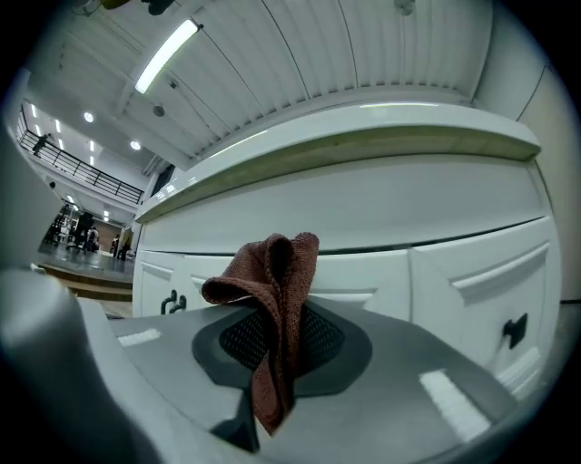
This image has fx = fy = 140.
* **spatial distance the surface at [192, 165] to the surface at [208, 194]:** 3496 mm
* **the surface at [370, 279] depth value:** 100 mm
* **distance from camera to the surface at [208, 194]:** 200 mm
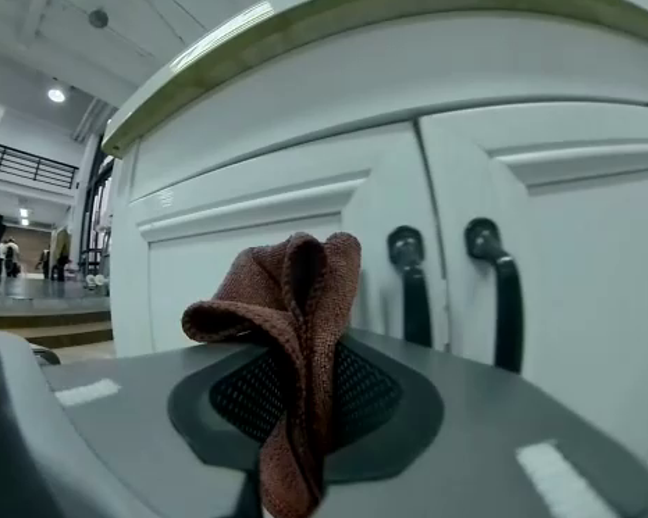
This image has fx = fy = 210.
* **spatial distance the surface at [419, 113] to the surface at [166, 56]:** 3054 mm
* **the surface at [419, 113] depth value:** 97 mm
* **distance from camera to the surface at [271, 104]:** 125 mm
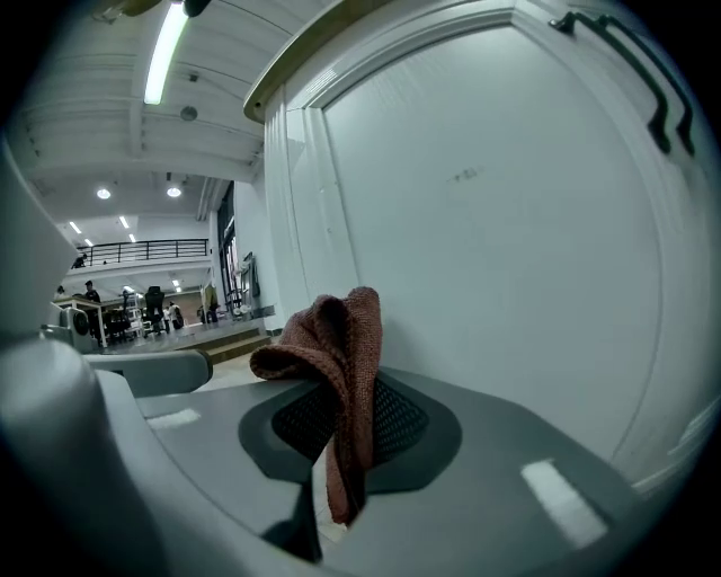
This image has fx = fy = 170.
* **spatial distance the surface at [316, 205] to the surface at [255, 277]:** 3062 mm
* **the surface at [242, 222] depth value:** 2936 mm
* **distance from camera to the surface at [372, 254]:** 108 mm
